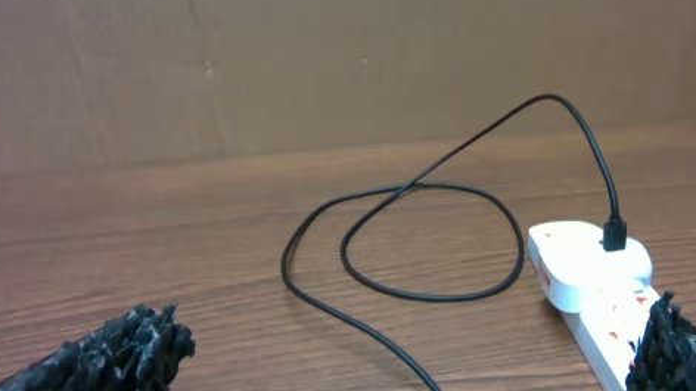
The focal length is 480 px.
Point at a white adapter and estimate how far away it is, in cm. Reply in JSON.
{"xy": [593, 279], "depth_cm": 30.2}
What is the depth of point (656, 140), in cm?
60.5
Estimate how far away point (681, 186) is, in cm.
49.8
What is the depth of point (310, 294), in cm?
37.7
